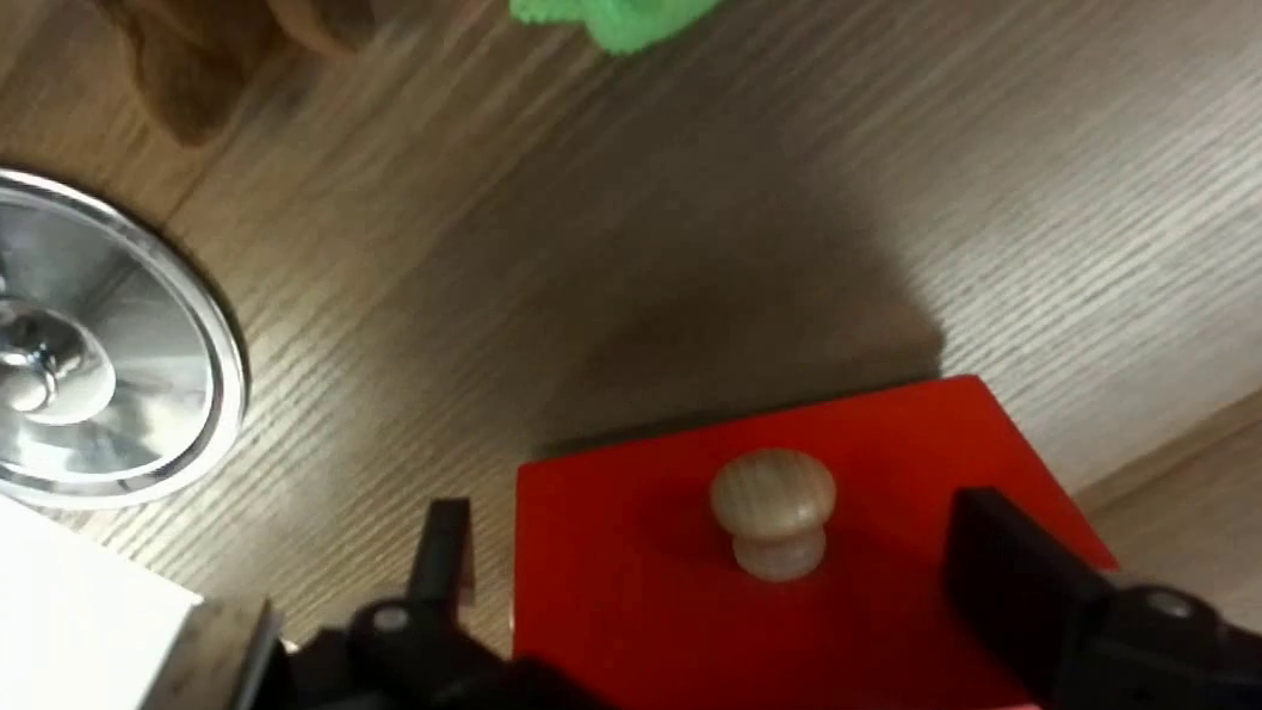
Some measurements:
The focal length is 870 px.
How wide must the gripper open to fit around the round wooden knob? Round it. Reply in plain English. A grasp on the round wooden knob requires a jaw opening of about 2 centimeters.
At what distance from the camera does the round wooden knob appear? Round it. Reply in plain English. The distance between the lens and the round wooden knob is 17 centimeters.
